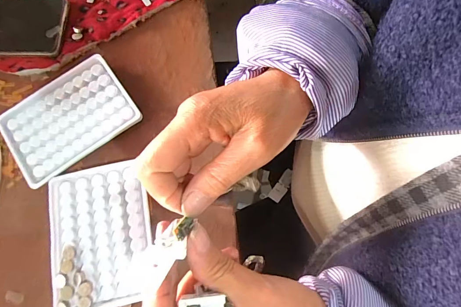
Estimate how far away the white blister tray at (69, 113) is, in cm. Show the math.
Edge pixels: (13, 158), (122, 85)
Physical size: about 14.2 cm
Apparent size = sqrt((122 - 13)^2 + (158 - 85)^2) = 131 px
Focal length: about 300 px
Depth = focal length * physical size / apparent size = 300 * 14.2 / 131 = 32.5 cm
